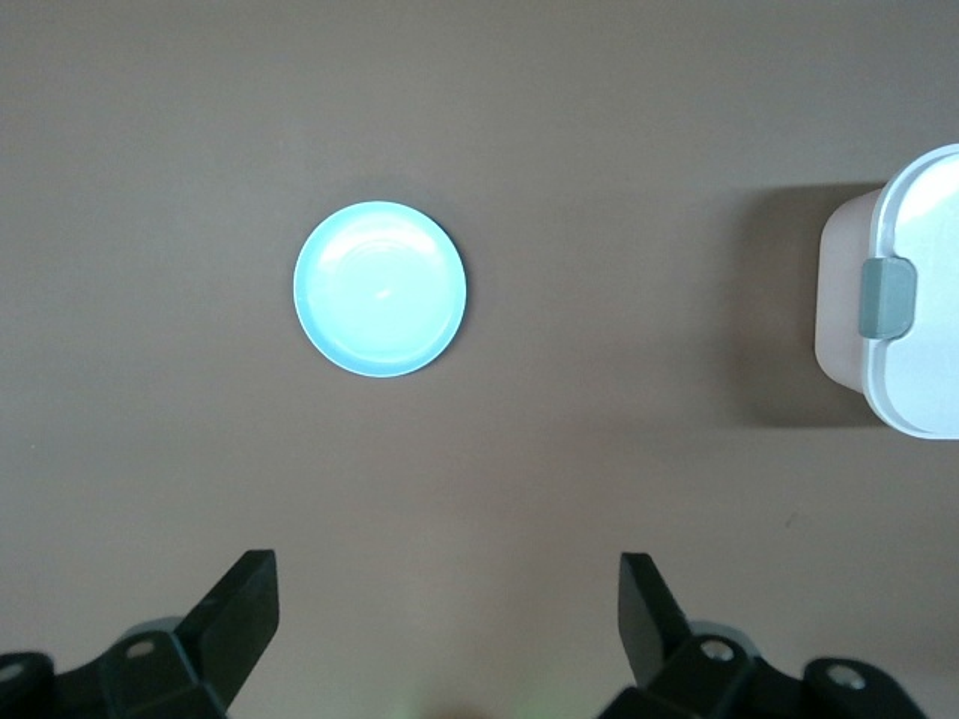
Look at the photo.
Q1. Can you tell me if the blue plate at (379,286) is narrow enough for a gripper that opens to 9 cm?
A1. No.

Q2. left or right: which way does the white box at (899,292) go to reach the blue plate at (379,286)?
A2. Left.

